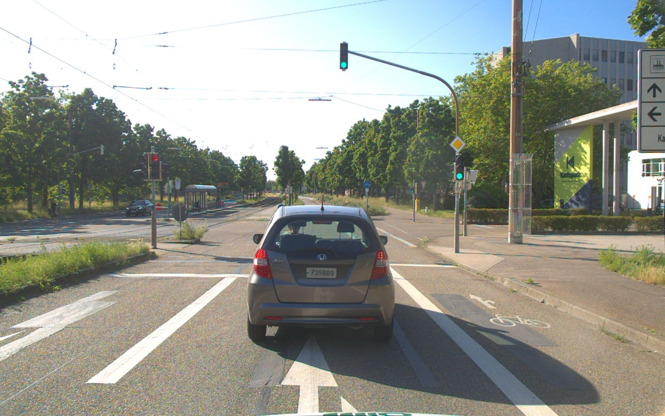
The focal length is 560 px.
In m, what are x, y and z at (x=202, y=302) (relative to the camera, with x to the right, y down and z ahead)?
(-2.12, 1.46, 8.77)

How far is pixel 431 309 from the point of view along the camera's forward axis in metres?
8.60

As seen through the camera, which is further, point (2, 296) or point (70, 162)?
point (70, 162)

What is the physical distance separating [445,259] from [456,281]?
5.14 meters

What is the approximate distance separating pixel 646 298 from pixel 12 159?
58.1 m

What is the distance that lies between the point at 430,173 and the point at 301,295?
161ft

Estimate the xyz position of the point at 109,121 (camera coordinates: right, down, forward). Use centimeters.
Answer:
(-2791, -968, 6830)

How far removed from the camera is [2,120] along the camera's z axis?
46.0 metres

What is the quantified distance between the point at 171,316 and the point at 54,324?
144 cm

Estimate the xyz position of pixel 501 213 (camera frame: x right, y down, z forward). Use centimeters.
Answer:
(1273, 61, 4368)

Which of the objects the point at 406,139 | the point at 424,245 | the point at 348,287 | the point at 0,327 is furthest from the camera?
the point at 406,139

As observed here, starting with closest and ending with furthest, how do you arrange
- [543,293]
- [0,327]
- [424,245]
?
[0,327], [543,293], [424,245]

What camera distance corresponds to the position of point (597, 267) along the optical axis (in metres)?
13.9

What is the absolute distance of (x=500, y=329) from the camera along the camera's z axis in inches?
282

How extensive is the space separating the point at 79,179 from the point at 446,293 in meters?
65.7

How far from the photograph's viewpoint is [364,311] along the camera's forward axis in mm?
5870

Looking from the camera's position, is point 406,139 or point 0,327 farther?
point 406,139

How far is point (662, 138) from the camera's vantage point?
10207 millimetres

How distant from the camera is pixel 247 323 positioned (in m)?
7.30

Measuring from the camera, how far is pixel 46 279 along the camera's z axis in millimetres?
9870

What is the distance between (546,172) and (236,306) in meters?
53.6

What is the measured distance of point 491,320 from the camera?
776 centimetres

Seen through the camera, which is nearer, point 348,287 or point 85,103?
point 348,287
